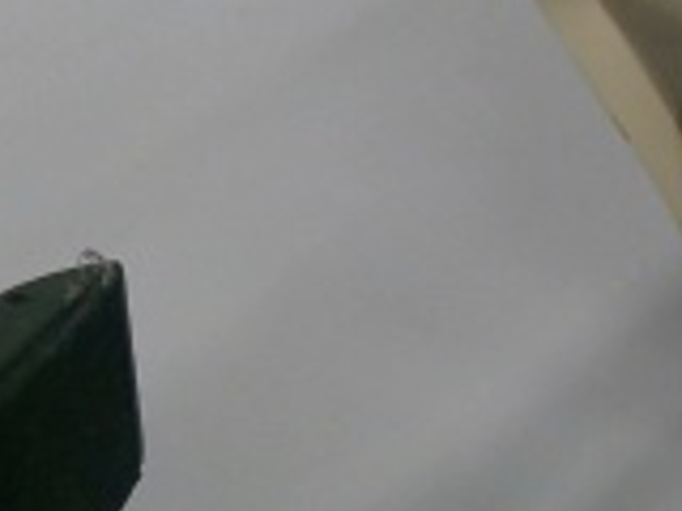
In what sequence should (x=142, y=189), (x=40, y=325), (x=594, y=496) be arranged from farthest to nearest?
(x=142, y=189) → (x=594, y=496) → (x=40, y=325)

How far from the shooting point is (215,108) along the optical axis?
25.3 centimetres

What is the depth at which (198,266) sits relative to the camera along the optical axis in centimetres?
22.0

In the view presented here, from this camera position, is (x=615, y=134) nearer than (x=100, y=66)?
Yes

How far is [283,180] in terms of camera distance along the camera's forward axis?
0.229 meters

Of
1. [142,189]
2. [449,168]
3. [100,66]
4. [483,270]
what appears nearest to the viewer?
[483,270]

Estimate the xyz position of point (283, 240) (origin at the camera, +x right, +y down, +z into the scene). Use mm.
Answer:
(-13, -4, 217)

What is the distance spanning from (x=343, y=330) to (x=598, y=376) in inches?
2.15

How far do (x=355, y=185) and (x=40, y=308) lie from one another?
0.463 ft

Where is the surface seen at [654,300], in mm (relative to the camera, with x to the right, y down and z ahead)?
(63, 9, 179)

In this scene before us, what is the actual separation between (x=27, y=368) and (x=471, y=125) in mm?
161

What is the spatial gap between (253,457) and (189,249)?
6.0cm

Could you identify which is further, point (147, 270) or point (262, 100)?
point (262, 100)

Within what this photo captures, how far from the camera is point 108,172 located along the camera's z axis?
249 mm

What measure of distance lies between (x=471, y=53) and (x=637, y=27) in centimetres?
12.0

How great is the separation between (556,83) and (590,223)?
0.045 metres

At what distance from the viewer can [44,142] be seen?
264 mm

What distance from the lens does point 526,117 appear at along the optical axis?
0.219 meters

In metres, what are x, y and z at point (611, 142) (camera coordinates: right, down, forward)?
(0.062, -0.026, 0.207)

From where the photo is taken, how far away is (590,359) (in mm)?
176

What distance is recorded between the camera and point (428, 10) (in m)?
0.254

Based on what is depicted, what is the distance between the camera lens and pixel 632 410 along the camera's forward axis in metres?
0.167

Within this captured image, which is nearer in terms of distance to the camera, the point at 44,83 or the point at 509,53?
the point at 509,53
